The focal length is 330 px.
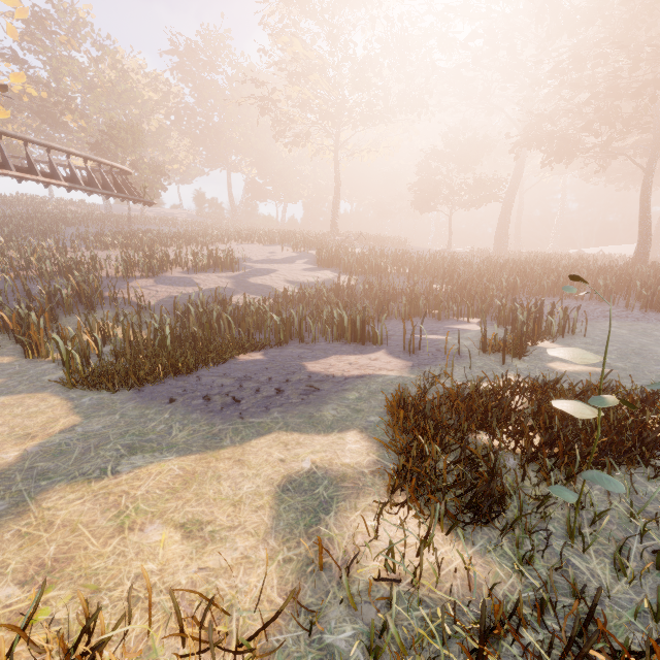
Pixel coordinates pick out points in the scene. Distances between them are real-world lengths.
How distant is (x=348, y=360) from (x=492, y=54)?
1306 inches

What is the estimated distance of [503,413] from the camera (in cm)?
462

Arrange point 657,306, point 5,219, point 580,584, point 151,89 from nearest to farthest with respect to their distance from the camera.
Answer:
1. point 580,584
2. point 657,306
3. point 5,219
4. point 151,89

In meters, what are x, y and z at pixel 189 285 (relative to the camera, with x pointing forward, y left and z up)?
(17.02, 7.26, 2.31)

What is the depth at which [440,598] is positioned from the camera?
100 inches

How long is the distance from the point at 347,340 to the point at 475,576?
330 inches

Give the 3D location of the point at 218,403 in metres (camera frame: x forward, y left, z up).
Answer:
(6.05, 2.05, -1.35)

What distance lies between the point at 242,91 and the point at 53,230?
149 ft

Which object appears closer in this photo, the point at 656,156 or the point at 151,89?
the point at 656,156

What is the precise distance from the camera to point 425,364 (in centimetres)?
806

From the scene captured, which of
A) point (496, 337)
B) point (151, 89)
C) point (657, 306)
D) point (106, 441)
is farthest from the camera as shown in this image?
point (151, 89)

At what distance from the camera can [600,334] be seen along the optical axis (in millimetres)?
11461

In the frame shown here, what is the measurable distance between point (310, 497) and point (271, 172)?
73736 mm

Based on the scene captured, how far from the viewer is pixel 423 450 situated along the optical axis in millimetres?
4328

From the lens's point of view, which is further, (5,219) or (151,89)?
(151,89)

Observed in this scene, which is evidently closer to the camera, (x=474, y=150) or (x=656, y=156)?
(x=656, y=156)

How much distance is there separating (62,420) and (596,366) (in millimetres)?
10816

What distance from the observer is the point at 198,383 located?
23.6 feet

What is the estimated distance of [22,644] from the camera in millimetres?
2236

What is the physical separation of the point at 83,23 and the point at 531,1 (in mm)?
55947

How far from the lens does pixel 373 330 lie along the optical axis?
10.4 meters

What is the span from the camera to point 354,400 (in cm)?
604

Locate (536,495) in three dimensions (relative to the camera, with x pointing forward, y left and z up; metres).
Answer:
(3.52, -2.21, -1.77)
